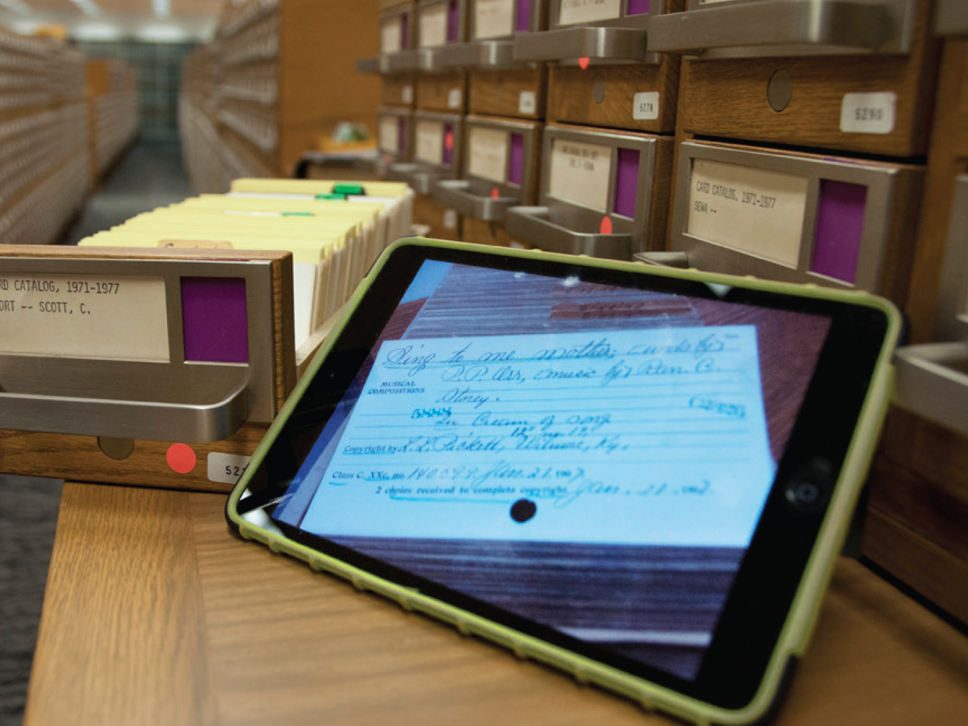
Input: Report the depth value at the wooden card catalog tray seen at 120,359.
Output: approx. 515 mm
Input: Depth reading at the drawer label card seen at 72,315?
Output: approx. 517 mm
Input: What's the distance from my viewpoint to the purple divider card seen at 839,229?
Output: approx. 464 mm
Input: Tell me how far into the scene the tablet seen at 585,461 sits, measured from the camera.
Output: approx. 418 mm
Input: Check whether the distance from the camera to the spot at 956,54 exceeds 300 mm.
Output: yes
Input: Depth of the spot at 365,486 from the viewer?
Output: approx. 453 mm
